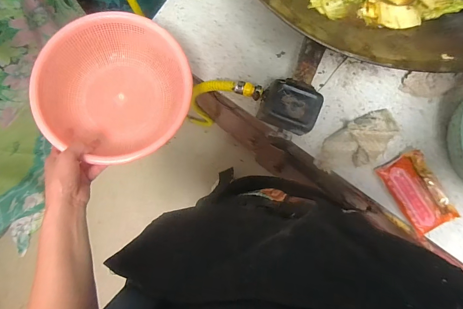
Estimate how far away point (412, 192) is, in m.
0.523
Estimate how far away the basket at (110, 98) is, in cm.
50.3
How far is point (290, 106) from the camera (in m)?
0.508
